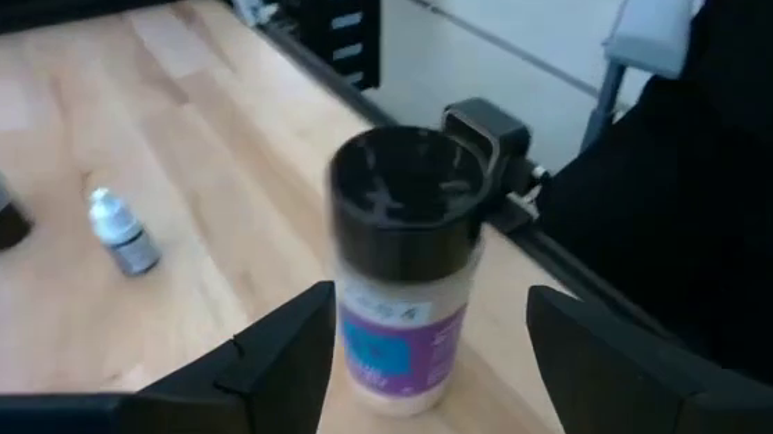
Q: If someone denied that the black frame rail near (555,247) is nearer the camera than the spice jar near (403,296), would they be right or wrong?
A: Right
Q: If the spice jar near (403,296) is to end up where the black frame rail near (555,247) is now, must it go left or right in the camera view?
A: Right
Q: Measuring the gap starting at the black frame rail near (555,247) and ending at the gripper, which direction would the ruler point, from the camera's view, left or right?
A: Left
